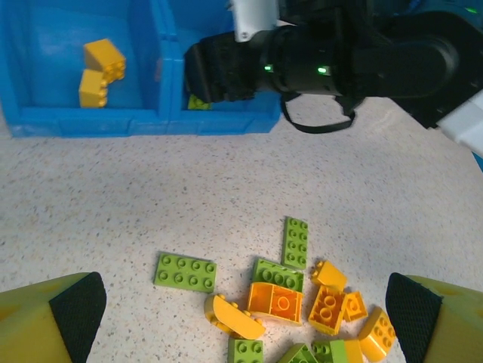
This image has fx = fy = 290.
Input: how far left-right is the blue tray located at [91, 122] relative to the hand
[1] 0.160 meters to the left
[2] 0.160 meters to the right
Output: [1] 0.160 meters to the left
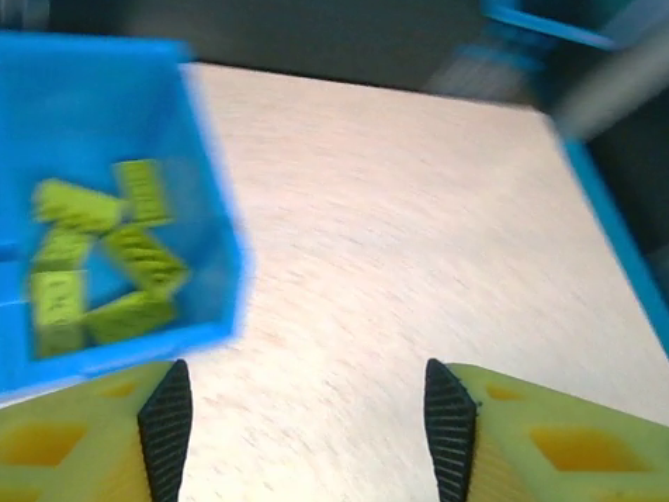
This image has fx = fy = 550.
Input: how far left-right is the shallow blue plastic tray located at [92, 106] relative to the hand
[1] 0.188 meters to the left
[2] 0.188 meters to the right
Output: [1] 0.188 meters to the left
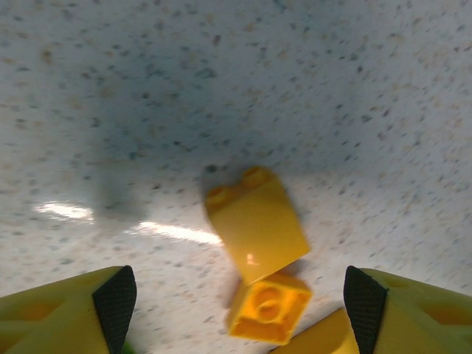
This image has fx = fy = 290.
Input: how far left-right is the sloped orange brick located at [254, 225] relative to the hand
Output: 0.006 meters to the right
